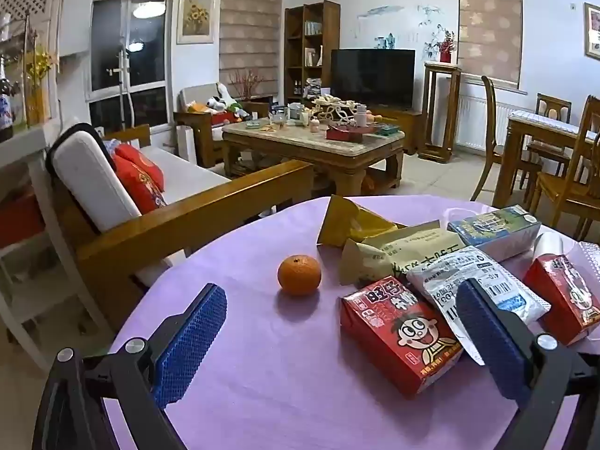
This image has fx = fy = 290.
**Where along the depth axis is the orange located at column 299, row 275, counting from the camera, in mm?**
Close to 239 mm.

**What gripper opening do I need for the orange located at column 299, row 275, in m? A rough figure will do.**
0.04 m

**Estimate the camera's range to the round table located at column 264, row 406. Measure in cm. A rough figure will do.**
Close to 15 cm.

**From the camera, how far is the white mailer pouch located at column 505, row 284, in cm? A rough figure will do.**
Roughly 19 cm.

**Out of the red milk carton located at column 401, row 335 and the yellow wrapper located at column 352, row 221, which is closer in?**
Pretty sure it's the red milk carton.

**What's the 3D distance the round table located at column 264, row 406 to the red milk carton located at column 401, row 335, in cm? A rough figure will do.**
My estimate is 10 cm.

